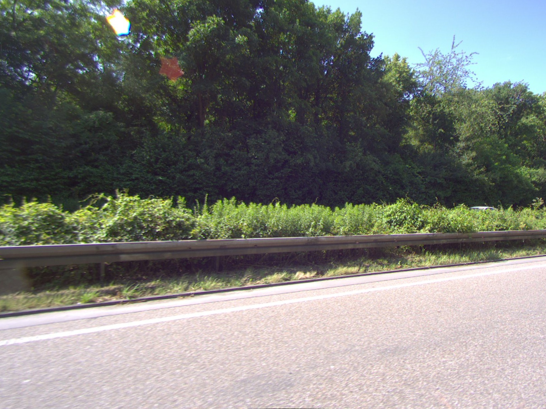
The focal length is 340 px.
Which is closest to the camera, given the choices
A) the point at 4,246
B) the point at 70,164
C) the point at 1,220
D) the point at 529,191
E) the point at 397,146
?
the point at 4,246

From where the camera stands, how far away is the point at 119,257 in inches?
221

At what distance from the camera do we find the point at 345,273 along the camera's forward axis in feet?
23.5

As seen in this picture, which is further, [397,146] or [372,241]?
[397,146]

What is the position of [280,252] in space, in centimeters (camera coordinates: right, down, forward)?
(17, 103, 759)

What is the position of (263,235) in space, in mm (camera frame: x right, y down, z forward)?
(-180, 615, 6931)

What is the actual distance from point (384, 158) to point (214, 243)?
1207 inches

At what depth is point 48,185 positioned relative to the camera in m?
19.6

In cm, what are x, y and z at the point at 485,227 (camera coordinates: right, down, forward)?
(741, 75, 1130)

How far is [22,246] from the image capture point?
16.4 ft

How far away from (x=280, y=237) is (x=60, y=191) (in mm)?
17752

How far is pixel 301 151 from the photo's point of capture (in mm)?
27217

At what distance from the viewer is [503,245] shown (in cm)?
1133

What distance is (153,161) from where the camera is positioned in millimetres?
22777

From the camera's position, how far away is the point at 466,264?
860 centimetres

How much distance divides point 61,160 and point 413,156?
33835 millimetres

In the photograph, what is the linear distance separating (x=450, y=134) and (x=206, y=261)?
41.7 metres

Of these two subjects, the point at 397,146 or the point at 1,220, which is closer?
the point at 1,220

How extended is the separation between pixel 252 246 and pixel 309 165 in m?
21.2

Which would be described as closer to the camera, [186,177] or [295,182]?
[186,177]

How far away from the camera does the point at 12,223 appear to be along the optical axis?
18.2ft

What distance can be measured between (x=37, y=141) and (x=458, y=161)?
1549 inches

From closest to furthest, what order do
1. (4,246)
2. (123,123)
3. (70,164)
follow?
(4,246) → (70,164) → (123,123)
